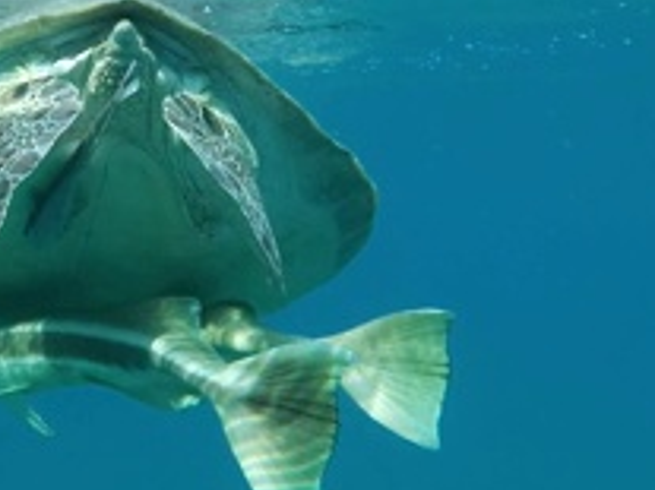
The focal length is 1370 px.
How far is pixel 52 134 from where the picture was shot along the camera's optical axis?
13.5ft

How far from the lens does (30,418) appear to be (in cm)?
616

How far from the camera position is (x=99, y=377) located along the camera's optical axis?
4.42 meters

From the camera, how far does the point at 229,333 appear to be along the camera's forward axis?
4874mm

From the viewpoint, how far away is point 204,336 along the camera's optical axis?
4573 millimetres

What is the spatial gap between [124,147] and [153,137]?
0.10 meters

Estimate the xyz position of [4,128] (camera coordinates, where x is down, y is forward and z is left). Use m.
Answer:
(-0.37, 4.33, 1.04)

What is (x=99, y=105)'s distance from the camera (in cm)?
424

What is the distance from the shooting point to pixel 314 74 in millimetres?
32297

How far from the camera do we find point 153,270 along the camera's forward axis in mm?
5007

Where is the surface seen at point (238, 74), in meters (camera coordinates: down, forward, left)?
(-0.68, 5.45, 0.35)

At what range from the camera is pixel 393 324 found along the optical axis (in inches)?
150

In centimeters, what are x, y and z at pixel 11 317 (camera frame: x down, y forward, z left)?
(29, 533, 124)
